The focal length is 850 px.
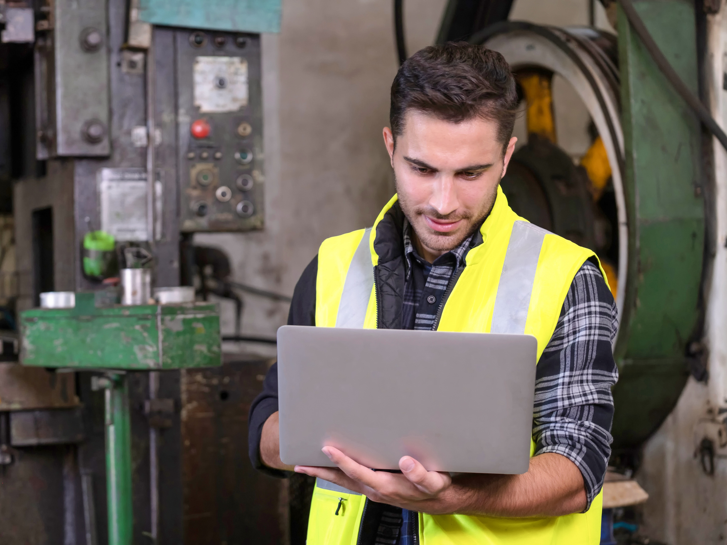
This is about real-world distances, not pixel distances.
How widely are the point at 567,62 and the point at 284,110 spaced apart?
6.19ft

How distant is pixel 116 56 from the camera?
7.27 ft

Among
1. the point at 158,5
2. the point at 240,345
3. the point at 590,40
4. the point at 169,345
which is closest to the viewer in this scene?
the point at 169,345

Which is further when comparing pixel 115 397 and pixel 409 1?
pixel 409 1

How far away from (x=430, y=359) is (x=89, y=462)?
5.36 feet

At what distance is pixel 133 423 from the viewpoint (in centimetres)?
224

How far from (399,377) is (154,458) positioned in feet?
4.77

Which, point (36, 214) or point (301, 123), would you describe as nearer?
point (36, 214)

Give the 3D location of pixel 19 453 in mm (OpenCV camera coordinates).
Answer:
(-916, 481, 2265)

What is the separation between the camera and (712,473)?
7.30 ft

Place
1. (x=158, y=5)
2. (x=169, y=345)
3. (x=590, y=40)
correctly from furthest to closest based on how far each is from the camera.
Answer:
(x=590, y=40) > (x=158, y=5) > (x=169, y=345)

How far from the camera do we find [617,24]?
95.0 inches

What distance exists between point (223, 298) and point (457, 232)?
2958 millimetres

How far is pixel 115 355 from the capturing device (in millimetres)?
1764

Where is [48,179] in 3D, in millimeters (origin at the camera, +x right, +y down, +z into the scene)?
(-905, -266, 2439)

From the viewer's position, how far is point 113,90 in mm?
2212

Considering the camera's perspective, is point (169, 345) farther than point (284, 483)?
No

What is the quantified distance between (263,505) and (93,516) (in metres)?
0.47

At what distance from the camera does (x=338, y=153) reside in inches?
168

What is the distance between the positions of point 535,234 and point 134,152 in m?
1.37

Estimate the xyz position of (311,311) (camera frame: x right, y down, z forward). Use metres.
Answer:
(-0.08, 0.06, 1.29)

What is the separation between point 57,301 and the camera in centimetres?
187

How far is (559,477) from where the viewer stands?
1.04 meters
